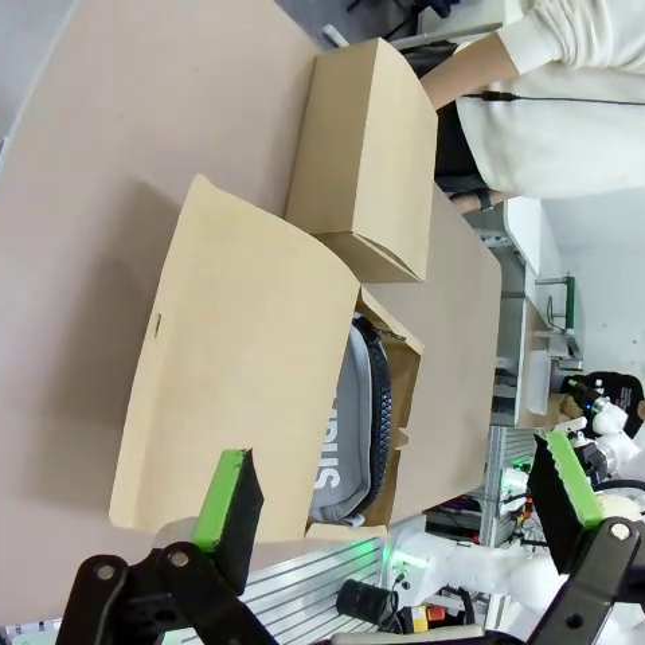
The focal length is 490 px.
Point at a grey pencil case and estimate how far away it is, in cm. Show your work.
Position in the image: (344, 450)
Endpoints: (340, 523), (381, 342)
Apparent span = √((381 − 340)² + (523 − 342)²) = 186 px
Physical span ≈ 19.0 cm
Depth = focal length × physical span ÷ apparent span = 490 × 19.0 ÷ 186 = 50.1 cm
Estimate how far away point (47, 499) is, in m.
0.271
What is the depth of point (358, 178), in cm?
44.7
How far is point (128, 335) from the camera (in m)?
0.334
